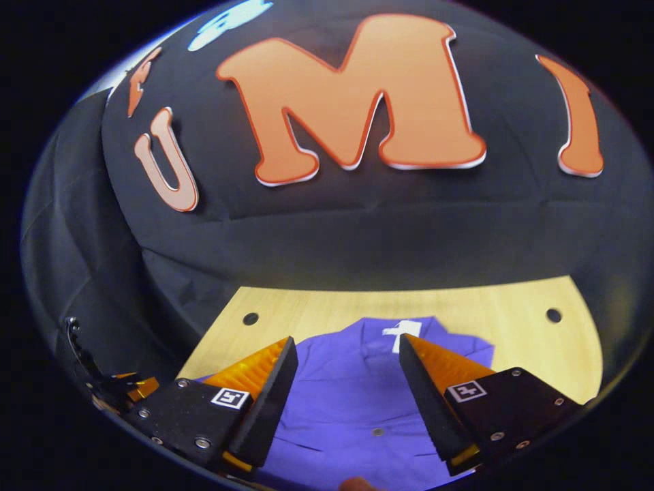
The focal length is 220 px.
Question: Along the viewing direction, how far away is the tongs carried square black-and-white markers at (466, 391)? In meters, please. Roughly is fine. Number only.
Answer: 0.05

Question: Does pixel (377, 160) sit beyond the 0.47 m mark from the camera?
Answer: no

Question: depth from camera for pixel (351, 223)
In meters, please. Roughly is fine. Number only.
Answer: 0.39

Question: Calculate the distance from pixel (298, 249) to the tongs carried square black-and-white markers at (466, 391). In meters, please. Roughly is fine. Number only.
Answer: 0.45

